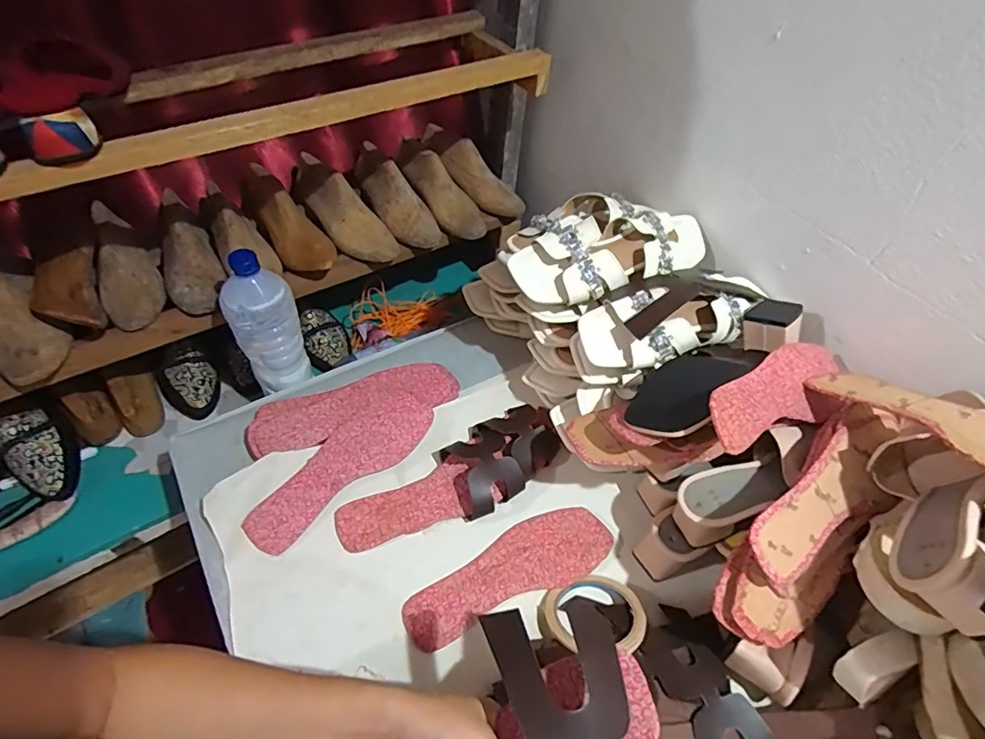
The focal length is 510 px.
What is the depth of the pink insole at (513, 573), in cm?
56.3
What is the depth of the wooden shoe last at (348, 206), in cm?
80.1
